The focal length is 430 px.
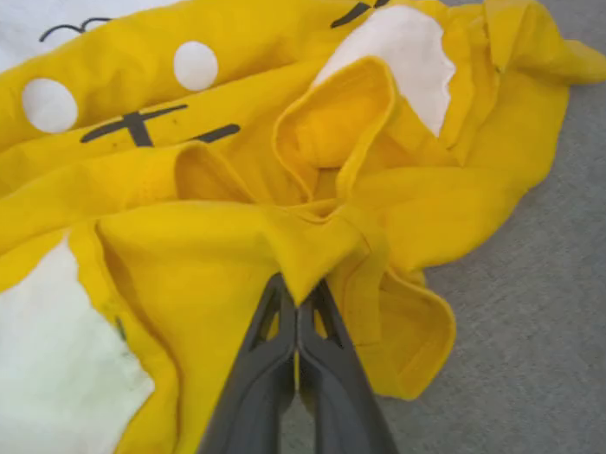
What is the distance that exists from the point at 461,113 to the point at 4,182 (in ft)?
0.587

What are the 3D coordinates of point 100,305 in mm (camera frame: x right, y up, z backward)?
(-57, -22, -123)

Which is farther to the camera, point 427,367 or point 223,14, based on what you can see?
point 223,14

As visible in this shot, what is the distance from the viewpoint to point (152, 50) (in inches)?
6.75

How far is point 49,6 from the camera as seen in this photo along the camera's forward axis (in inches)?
8.15

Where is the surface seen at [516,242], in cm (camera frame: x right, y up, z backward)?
(9.1, -0.7, -18.2)

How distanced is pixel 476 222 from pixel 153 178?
0.393 feet

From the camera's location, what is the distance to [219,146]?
16.4cm

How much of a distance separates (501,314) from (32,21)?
246mm

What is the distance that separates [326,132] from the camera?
0.172 metres

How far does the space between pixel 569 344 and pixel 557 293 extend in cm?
2.1

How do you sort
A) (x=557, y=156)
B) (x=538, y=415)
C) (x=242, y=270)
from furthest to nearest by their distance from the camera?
(x=557, y=156), (x=538, y=415), (x=242, y=270)

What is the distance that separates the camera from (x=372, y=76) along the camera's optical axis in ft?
0.554

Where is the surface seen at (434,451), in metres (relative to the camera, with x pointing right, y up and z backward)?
(0.043, -0.074, -0.140)

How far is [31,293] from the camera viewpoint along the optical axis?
0.410 ft

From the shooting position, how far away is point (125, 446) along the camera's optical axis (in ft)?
0.385

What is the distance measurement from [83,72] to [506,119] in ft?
0.605

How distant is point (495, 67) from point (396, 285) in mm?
127

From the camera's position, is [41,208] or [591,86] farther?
[591,86]

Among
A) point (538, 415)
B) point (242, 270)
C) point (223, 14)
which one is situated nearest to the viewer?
point (242, 270)

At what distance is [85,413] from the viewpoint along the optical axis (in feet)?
0.388

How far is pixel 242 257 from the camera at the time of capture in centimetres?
11.9

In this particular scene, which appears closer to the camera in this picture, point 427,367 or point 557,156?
point 427,367
